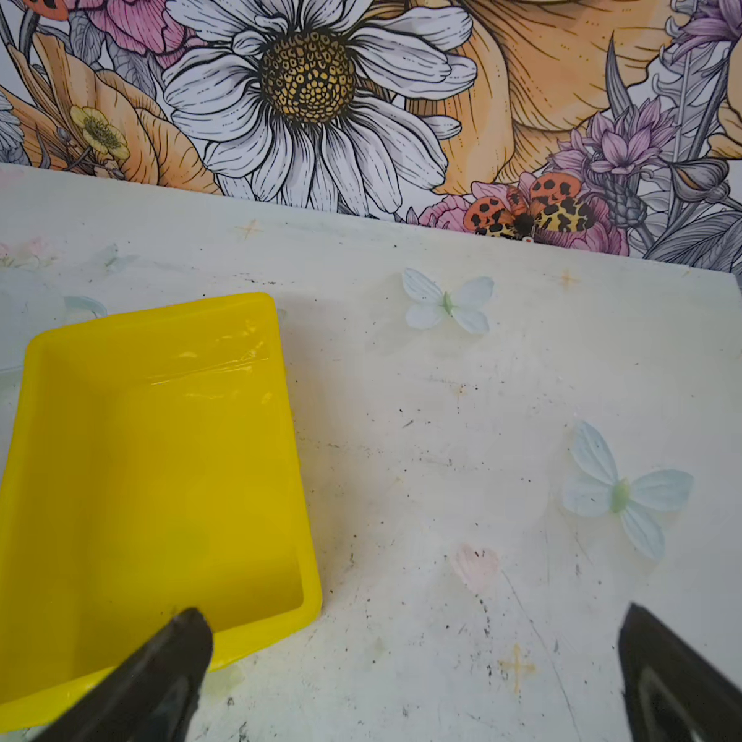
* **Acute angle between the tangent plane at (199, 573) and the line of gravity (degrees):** 89
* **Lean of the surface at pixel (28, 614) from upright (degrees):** 1
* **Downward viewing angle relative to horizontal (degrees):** 55
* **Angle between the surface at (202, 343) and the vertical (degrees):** 1
